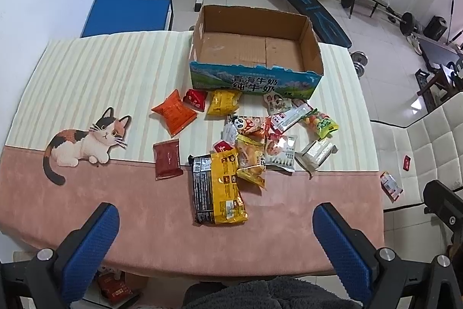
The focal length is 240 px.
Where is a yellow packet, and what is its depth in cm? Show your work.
Pixel: (222, 102)
Edge pixels: (209, 102), (238, 104)
Size in pixels = √((238 − 209)² + (104 − 102)²) = 29 px
Real size ≈ 7.5 cm
Distance from the camera = focal length × real size / size in pixels = 240 × 7.5 / 29 = 62.1 cm
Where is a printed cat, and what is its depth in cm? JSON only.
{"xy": [84, 141], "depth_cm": 56.6}
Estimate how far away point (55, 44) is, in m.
0.720
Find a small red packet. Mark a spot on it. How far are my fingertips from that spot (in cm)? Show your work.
Where the fingertips would meet: pixel (211, 198), depth ≈ 13.1 cm
Small red packet: pixel (196, 98), depth ≈ 60.5 cm
Forward = object depth − fingertip depth = 60.5 − 13.1 = 47.4 cm
Right of the fingertips ≈ -4.0 cm
Down from the fingertips ≈ -13.3 cm
Straight-line distance = √(forward² + right² + down²) = √(47.4² + (-4.0)² + (-13.3)²) = 49.4 cm
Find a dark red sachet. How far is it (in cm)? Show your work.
Pixel: (167, 159)
Edge pixels: (164, 141), (169, 178)
Size in pixels = √((169 − 164)² + (178 − 141)²) = 37 px
Real size ≈ 9.0 cm
Distance from the camera = focal length × real size / size in pixels = 240 × 9.0 / 37 = 58.4 cm
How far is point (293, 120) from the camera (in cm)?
60.3
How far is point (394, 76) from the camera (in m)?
1.625
